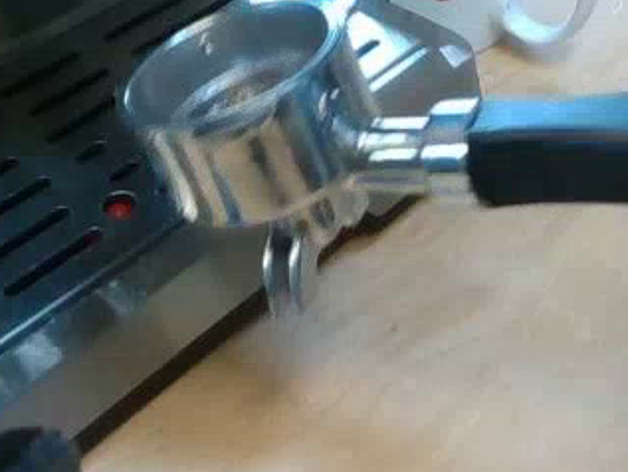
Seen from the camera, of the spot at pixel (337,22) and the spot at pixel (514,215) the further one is the spot at pixel (514,215).
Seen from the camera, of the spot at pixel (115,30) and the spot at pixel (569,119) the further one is the spot at pixel (115,30).
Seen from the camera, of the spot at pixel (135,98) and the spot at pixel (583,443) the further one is the spot at pixel (583,443).
